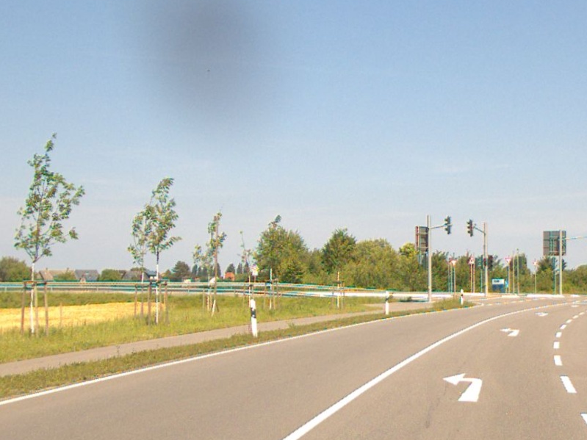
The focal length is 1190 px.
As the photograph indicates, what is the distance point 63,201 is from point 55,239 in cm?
115

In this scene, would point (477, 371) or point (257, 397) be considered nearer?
point (257, 397)

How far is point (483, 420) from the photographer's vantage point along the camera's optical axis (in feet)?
43.2

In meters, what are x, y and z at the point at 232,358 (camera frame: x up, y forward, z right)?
(-2.63, 23.84, -1.21)

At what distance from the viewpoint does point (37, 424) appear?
12.7m

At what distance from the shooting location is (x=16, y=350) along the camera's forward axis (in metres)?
32.8

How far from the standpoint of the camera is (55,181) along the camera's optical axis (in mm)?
37541

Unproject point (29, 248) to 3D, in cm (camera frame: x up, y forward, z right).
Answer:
(-86, 3690, -792)

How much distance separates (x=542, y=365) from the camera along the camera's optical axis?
2238 centimetres

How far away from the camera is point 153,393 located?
16.2 meters

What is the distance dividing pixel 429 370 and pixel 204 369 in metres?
3.92

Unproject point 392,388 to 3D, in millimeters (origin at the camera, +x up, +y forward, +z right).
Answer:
(-2348, 17221, 1448)

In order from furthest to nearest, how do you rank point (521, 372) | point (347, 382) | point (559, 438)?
point (521, 372) → point (347, 382) → point (559, 438)

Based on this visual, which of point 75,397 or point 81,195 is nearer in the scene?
point 75,397

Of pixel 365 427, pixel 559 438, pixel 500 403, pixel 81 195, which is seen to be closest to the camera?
pixel 559 438

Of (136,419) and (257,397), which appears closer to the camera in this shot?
(136,419)

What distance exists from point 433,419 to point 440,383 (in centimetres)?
460

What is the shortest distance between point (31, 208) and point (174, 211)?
420 inches

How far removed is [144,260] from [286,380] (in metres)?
39.5

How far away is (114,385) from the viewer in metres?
17.4

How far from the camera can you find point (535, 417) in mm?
13588

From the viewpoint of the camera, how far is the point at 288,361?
22.8 metres

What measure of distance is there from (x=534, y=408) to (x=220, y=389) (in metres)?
4.65
